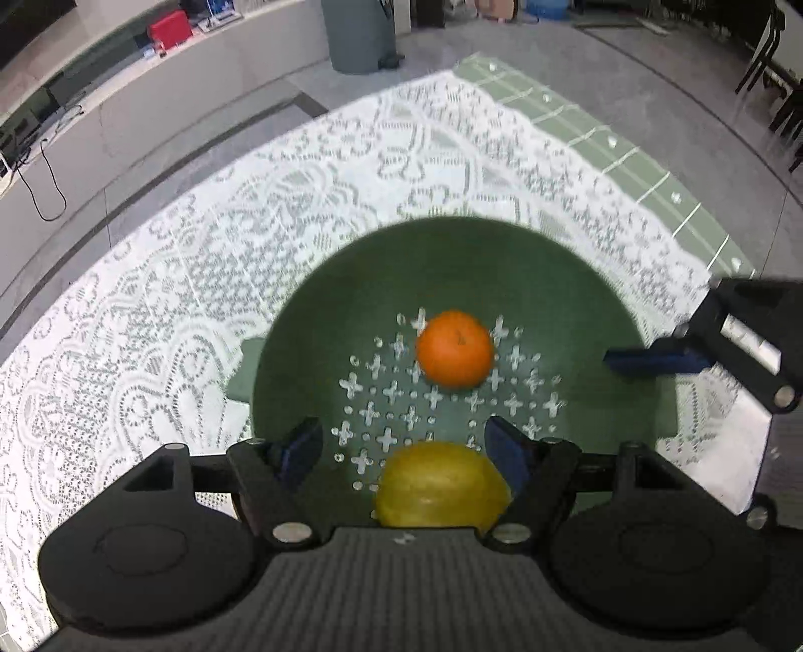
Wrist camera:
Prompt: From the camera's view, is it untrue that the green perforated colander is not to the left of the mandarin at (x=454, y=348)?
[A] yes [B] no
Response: A

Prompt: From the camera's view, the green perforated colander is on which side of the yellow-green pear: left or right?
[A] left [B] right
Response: A

